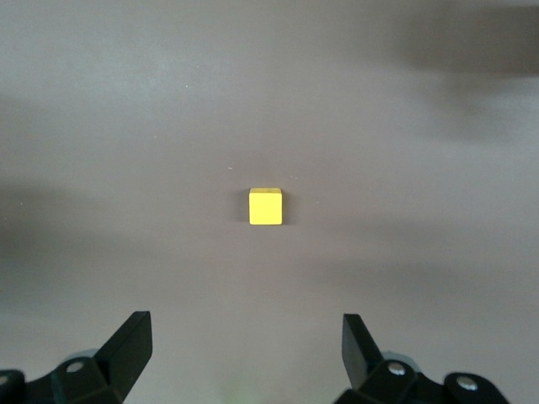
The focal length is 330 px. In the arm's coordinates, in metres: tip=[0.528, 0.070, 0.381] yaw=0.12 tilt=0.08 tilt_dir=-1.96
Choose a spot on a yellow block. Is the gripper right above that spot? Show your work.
Yellow block: at (264, 199)
Spot straight below the gripper: (270, 202)
Error right in the image ≈ -0.009 m
Error up in the image ≈ 0.004 m
Image right, in the arm's axes = (cos(yaw), sin(yaw)) = (cos(0.12), sin(0.12)) = (0.993, 0.120)
Image up, in the arm's axes = (-sin(yaw), cos(yaw)) = (-0.120, 0.993)
Move = error right * image right + error up * image up = -0.009 * (0.993, 0.120) + 0.004 * (-0.120, 0.993) = (-0.009, 0.003) m
Target = tip + move = (0.528, 0.070) + (-0.009, 0.003) = (0.519, 0.073) m
Length of the move = sqrt((-0.009)^2 + 0.003^2) = 0.009 m
Lined up (within 0.02 m)? 0.009 < 0.02, so yes
